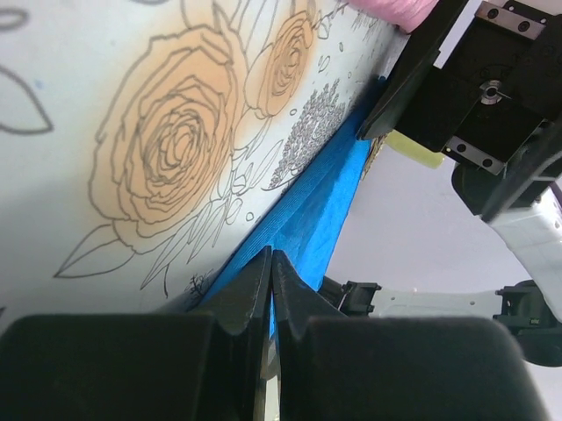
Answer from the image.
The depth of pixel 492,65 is 22.8 centimetres.
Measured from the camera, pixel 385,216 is 84.7 centimetres away.
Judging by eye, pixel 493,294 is 48.1 centimetres from the camera.
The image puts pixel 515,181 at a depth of 17.5 centimetres.
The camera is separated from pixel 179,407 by 2.8 centimetres.
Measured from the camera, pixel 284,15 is 7.3 centimetres away.
